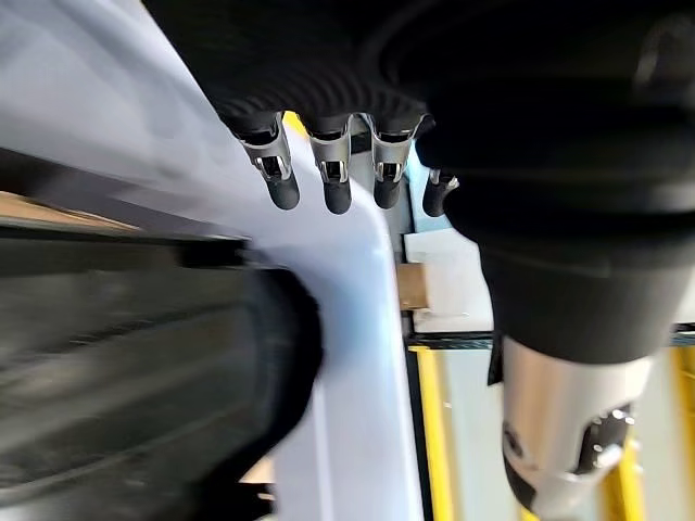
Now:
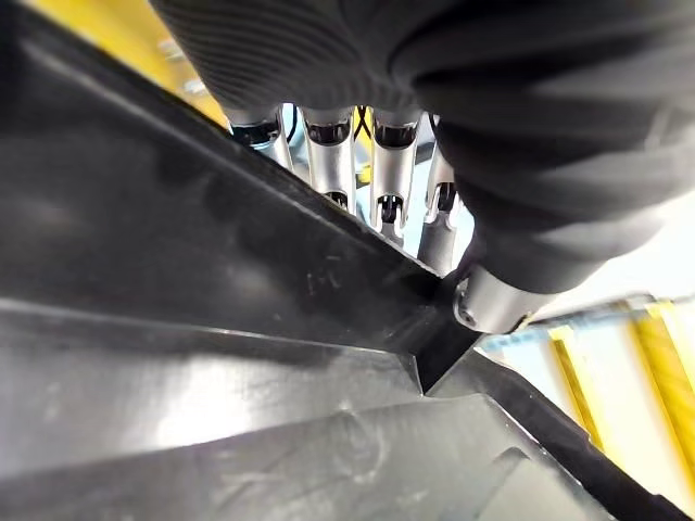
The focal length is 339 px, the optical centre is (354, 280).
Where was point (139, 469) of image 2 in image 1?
out of view
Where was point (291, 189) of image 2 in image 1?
moved
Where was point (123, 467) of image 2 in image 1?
out of view
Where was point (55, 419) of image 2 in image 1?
out of view
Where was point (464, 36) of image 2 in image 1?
on the gripper
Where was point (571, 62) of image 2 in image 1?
on the gripper
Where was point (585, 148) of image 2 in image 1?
on the gripper
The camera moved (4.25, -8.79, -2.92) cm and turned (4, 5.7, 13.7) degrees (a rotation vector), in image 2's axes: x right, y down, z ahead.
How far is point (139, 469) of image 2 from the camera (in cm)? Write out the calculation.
Same point in image 1: out of view, so can't triangulate
Depth ≈ 6.5 cm
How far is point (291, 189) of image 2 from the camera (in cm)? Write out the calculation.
Same point in image 1: it moved, so can't triangulate
Depth ≈ 8.4 cm
